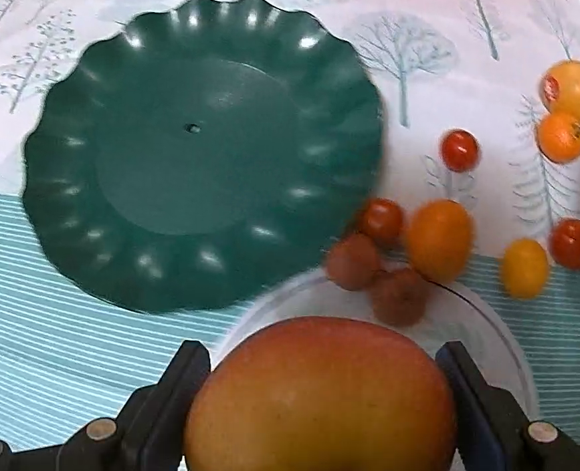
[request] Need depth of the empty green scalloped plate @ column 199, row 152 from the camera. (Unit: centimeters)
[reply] 26 centimeters.
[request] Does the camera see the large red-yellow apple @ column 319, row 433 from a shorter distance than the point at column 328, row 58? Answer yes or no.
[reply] Yes.
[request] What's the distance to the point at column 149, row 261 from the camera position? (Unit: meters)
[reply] 0.23 meters.
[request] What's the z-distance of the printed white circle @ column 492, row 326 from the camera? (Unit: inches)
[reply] 9 inches.
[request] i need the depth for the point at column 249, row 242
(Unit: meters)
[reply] 0.23 meters.
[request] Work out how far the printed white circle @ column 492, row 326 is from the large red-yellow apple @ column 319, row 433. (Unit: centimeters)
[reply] 19 centimeters.
